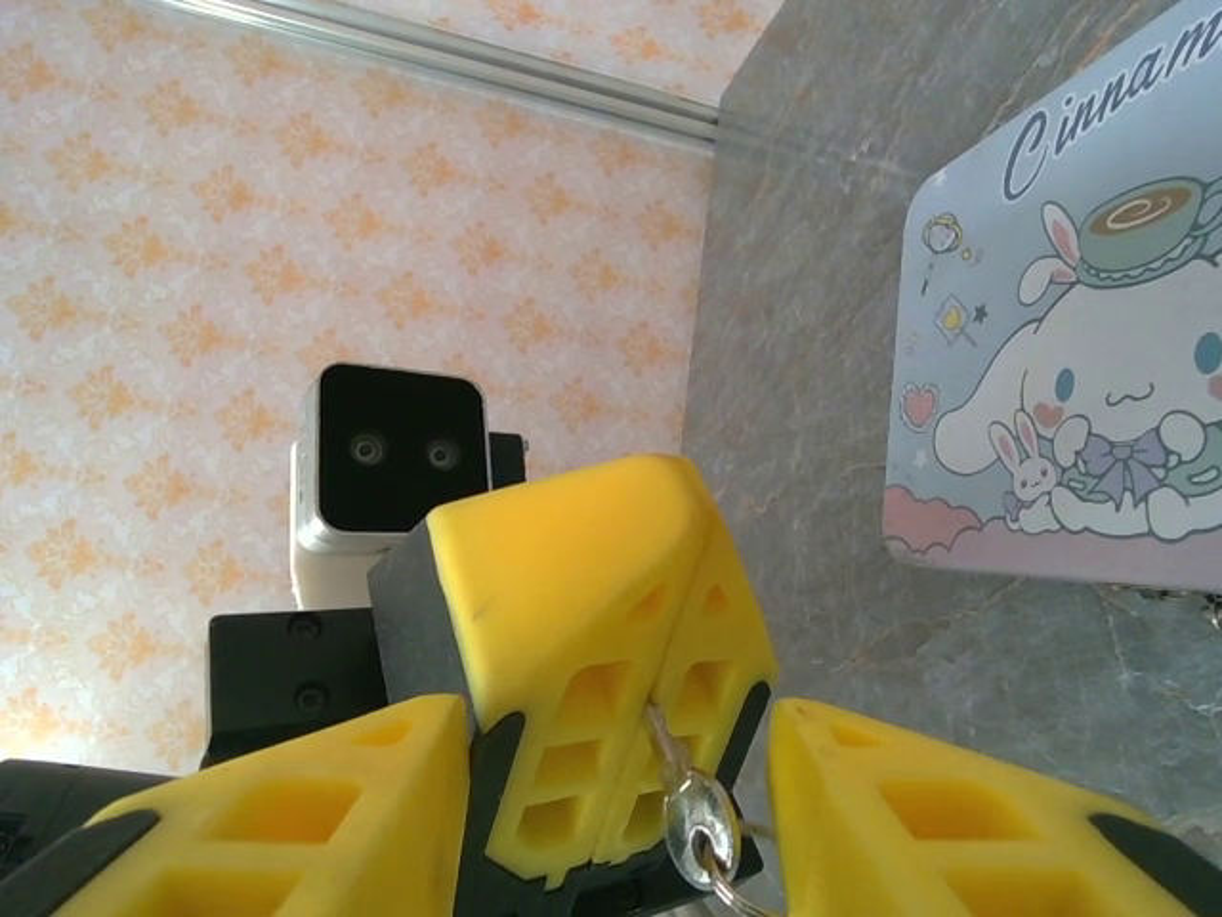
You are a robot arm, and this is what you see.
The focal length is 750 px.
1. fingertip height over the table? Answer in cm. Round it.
19cm
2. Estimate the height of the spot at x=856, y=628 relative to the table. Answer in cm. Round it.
0cm
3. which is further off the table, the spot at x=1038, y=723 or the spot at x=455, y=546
The spot at x=455, y=546
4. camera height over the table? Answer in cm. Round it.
22cm
